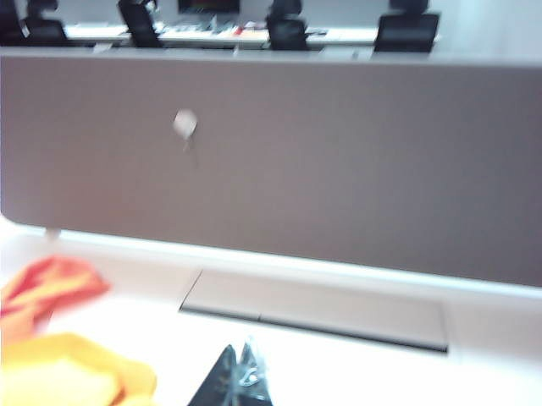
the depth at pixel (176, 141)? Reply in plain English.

Roughly 0.561 meters.

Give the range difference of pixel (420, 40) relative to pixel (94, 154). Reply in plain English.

By about 1.399 meters.

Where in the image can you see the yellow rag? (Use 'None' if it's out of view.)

(63, 371)

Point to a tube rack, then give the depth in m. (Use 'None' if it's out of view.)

None

